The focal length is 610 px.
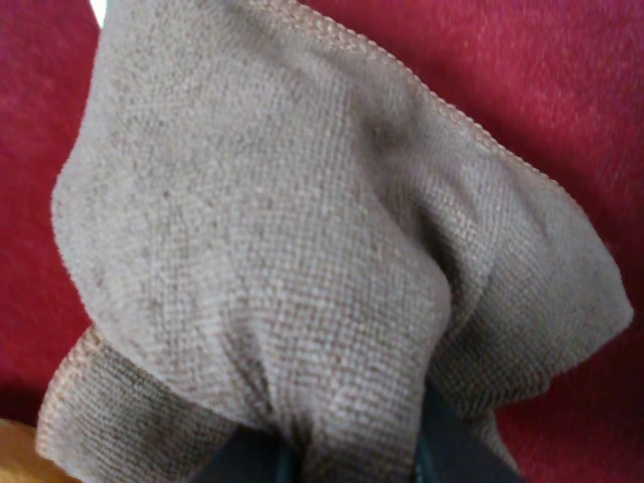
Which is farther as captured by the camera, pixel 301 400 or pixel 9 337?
pixel 9 337

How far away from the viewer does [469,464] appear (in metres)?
0.08

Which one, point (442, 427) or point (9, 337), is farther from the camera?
point (9, 337)

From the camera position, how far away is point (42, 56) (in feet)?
0.55

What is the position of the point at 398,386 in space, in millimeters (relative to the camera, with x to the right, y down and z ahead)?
(10, 20, 86)

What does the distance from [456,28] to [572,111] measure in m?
0.04

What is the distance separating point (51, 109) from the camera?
16.3cm

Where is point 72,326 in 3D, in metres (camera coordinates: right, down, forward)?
(-0.061, 0.020, 0.148)

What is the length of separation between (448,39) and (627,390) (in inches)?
3.65

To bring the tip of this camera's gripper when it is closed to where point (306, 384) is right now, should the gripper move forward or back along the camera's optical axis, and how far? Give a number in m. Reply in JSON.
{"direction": "back", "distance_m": 0.037}

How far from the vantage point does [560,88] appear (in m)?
0.15

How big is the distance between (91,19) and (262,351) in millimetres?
124

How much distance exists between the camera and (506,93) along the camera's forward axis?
14.9cm

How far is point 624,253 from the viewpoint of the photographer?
0.456 ft

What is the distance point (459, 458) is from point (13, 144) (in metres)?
0.14

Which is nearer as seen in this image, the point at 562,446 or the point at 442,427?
the point at 442,427

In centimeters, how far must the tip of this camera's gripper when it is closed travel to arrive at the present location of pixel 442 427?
3.5

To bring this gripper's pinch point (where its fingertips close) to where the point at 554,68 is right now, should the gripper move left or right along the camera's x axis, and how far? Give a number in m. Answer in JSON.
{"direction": "right", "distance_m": 0.052}

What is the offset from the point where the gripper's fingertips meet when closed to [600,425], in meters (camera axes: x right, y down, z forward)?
(0.056, 0.010, 0.011)

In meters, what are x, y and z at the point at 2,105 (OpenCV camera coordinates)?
(-0.087, -0.037, 0.165)

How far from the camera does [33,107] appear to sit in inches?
6.46

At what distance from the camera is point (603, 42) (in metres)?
0.15

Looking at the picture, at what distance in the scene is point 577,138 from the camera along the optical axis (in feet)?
0.48

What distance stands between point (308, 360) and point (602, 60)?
111 millimetres
